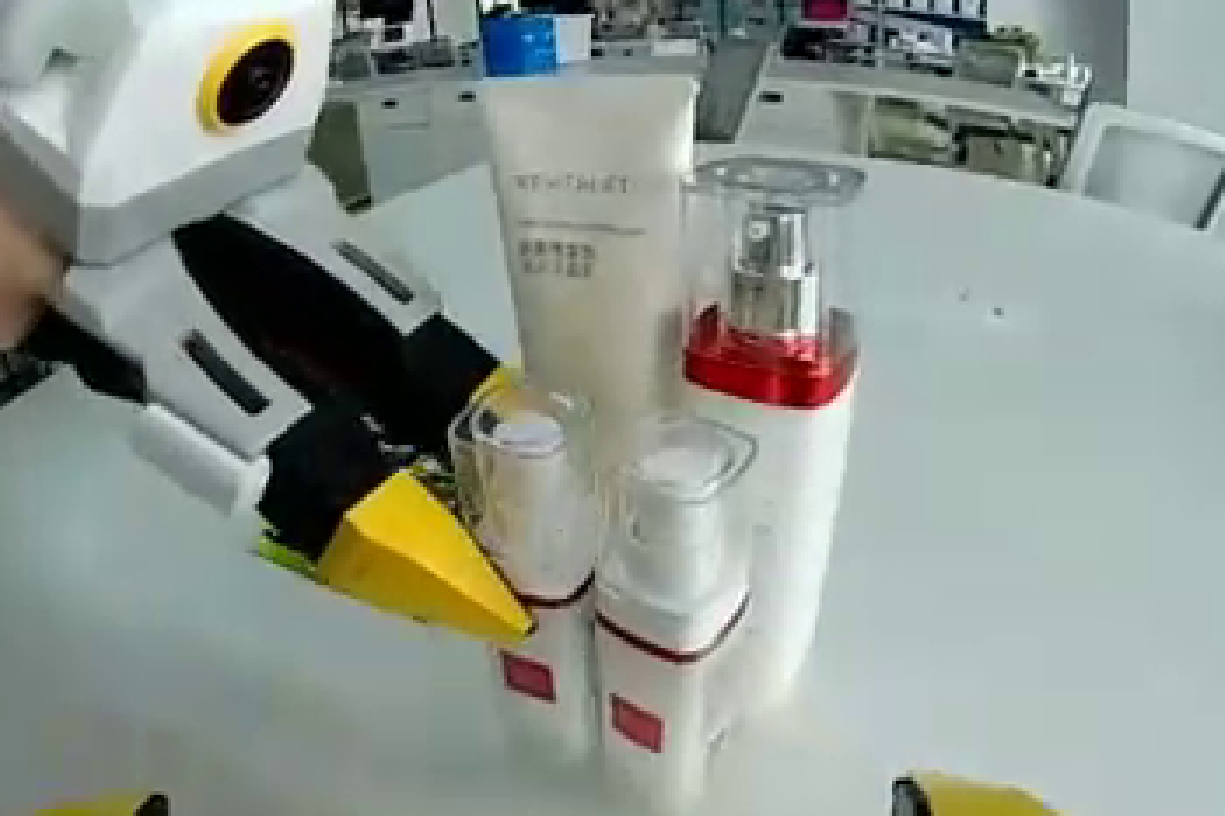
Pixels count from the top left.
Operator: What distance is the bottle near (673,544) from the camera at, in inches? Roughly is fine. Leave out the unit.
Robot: 6
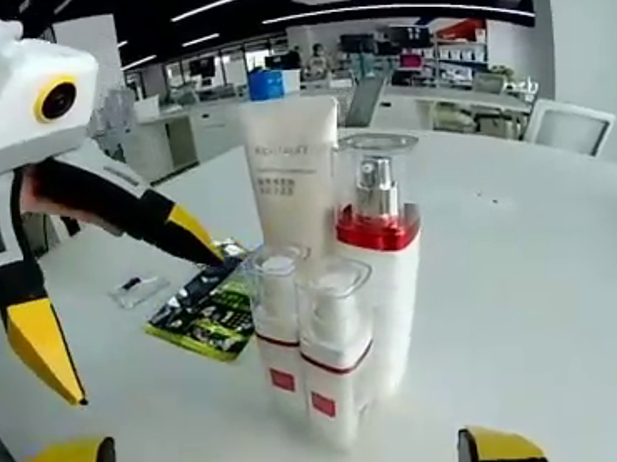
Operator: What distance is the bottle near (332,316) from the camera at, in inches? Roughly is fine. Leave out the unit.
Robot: 6
